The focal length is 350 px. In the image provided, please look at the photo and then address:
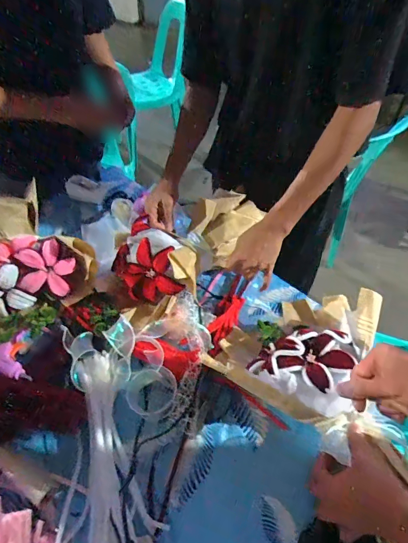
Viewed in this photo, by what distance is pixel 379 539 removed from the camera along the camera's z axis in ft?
1.642

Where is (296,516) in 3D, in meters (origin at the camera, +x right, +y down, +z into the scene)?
(0.138, 0.365, 0.524)

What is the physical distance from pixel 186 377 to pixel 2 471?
1.027ft

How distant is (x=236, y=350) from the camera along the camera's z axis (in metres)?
0.663

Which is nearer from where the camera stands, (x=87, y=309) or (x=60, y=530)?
(x=60, y=530)

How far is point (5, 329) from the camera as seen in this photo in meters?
0.682

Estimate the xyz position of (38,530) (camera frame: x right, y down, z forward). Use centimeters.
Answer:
(-23.6, 37.0, 50.1)

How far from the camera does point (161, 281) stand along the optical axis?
632 millimetres

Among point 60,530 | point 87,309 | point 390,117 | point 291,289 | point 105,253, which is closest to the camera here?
point 60,530

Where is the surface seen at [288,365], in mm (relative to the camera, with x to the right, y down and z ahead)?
(136, 151, 567)

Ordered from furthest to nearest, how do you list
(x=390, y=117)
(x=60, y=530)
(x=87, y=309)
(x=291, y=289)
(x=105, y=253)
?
(x=390, y=117) → (x=105, y=253) → (x=291, y=289) → (x=87, y=309) → (x=60, y=530)

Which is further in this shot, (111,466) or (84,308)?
(84,308)

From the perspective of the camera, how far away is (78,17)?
857mm

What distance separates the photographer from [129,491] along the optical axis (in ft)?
1.744

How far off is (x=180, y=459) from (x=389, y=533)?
0.314 meters

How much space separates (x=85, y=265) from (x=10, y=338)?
7.75 inches

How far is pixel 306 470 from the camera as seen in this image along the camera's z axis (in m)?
0.559

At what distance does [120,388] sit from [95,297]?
19.6 cm

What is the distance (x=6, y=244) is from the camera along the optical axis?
71.4 centimetres

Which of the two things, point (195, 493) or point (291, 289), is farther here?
point (291, 289)

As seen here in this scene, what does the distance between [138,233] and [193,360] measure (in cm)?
26.7

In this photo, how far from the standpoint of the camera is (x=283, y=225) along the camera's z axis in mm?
654

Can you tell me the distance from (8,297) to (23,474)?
30.6cm
